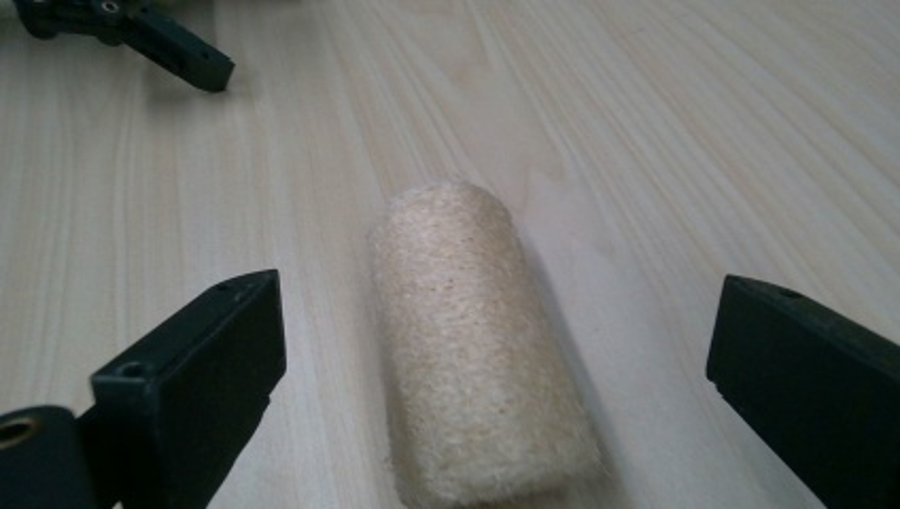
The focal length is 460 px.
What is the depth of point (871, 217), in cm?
16.6
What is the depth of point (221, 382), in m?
0.068
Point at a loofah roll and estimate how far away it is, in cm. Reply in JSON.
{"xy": [491, 433], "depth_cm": 9.5}
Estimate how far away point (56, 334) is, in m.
0.168
